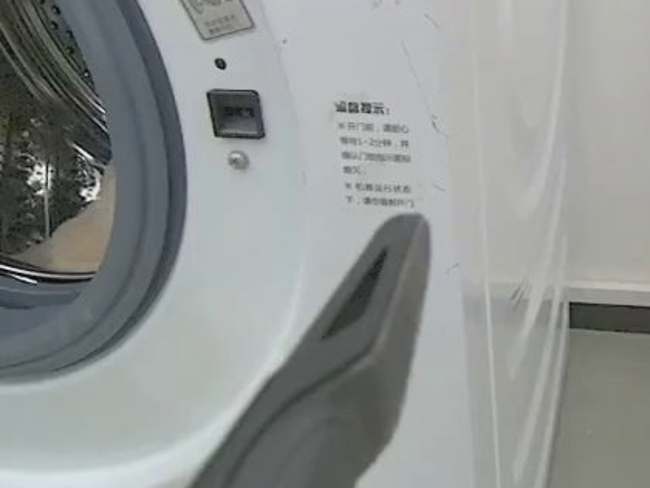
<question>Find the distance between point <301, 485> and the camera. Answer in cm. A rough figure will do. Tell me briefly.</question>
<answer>I'd say 8 centimeters.</answer>
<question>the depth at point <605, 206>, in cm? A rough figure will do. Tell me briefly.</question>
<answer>Estimated at 85 centimeters.</answer>
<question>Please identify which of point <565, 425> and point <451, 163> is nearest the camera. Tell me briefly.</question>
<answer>It's point <451, 163>.</answer>
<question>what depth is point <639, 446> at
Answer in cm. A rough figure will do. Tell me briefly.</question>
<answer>76 centimeters from the camera.</answer>
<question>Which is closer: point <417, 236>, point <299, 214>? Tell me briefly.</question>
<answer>The closer one is point <417, 236>.</answer>
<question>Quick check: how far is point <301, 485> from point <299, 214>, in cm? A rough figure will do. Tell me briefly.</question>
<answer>30 centimeters</answer>
